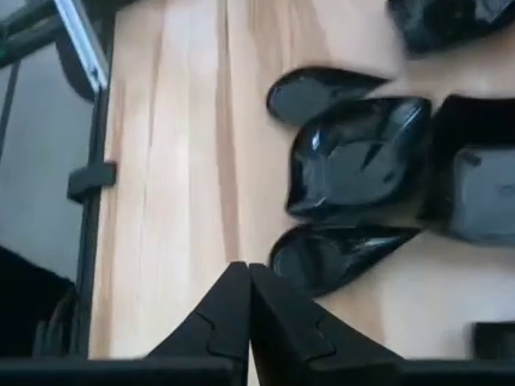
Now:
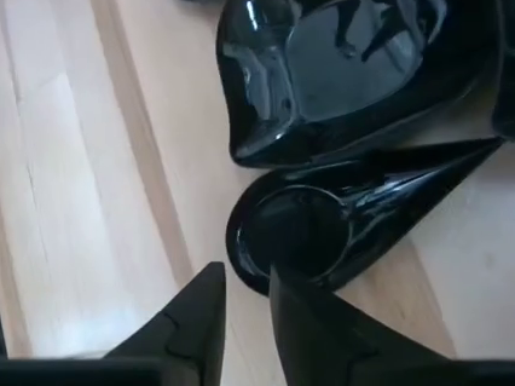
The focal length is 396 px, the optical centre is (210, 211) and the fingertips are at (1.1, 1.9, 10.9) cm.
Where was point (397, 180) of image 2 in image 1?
[368, 241]
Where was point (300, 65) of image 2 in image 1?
[333, 171]
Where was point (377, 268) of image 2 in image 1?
[353, 288]
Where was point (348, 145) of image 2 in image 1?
[352, 214]
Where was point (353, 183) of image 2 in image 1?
[347, 238]
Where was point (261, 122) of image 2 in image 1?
[307, 197]
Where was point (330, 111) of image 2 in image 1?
[344, 200]
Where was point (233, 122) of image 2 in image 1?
[290, 193]
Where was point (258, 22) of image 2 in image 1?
[317, 146]
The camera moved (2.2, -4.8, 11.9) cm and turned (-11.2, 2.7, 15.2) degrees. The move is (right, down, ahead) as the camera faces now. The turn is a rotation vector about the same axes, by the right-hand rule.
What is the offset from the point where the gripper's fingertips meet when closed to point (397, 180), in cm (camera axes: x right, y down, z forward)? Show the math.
Same point in image 1: (368, 241)
Lens distortion: small
With the camera's turn undone = (368, 241) rotated by (11.2, -2.7, -15.2) degrees = (341, 124)
Shift in x = 341 − 397 = -56 px
Pixels from centre = 341 − 210 = 131 px
Depth = (focal length × move right − pixels from centre × move ahead) ÷ shift = (396 × 2.2 − 131 × 11.9) ÷ (-56) = (871.2 − 1558.9) ÷ (-56) = -687.7 ÷ (-56) = 12.3 cm
Right of the camera = (x − centre x) × depth ÷ focal length = (397 − 210) × 12.3 ÷ 396 = 5.8 cm
Down from the camera = (y − centre y) × depth ÷ focal length = (180 − 211) × 12.3 ÷ 396 = -1.0 cm
Offset = (right, down, depth) − fingertips = (5.8, -1.0, 12.3) − (1.1, 1.9, 10.9) = (4.7, -2.9, 1.4) cm
Is that point where the fingertips would close? no
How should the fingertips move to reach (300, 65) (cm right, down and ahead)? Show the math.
Same point in image 1: (333, 171)
Lens distortion: small
With the camera's turn undone = (333, 171) rotated by (11.2, -2.7, -15.2) degrees = (293, 62)
Shift in x = 293 − 300 = -7 px, too small to triangulate
Depth ≈ 13.2 cm
Right of the camera = (x − centre x) × depth ÷ focal length = (300 − 210) × 13.2 ÷ 396 = 3.0 cm
Down from the camera = (y − centre y) × depth ÷ focal length = (65 − 211) × 13.2 ÷ 396 = -4.9 cm
Offset = (right, down, depth) − fingertips = (3.0, -4.9, 13.2) − (1.1, 1.9, 10.9) = (1.9, -6.8, 2.3) cm
Is that point where the fingertips would close? no
